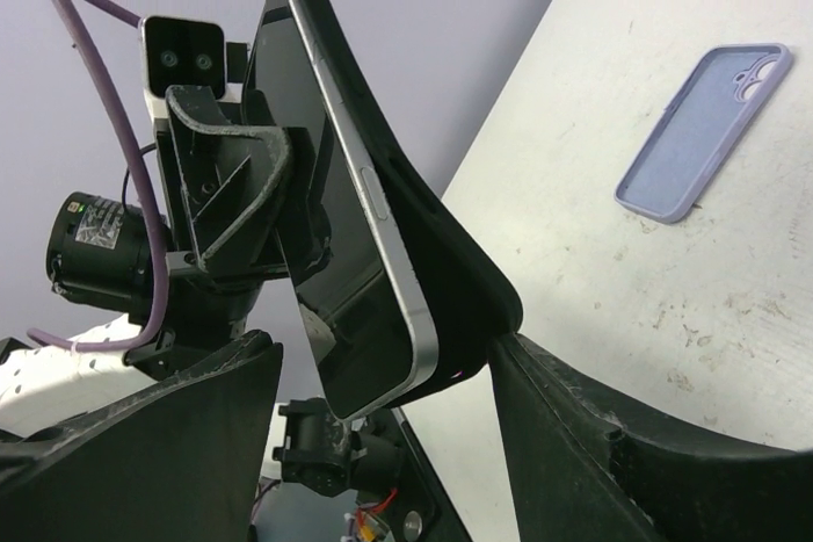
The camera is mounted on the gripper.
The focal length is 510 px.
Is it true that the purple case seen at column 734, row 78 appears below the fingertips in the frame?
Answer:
no
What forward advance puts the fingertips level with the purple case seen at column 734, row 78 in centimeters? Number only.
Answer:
30
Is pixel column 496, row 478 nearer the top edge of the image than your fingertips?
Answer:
no
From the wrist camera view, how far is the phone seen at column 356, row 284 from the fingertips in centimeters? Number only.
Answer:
2
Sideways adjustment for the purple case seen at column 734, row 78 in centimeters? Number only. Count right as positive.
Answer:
28
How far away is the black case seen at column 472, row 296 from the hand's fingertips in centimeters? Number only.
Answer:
3
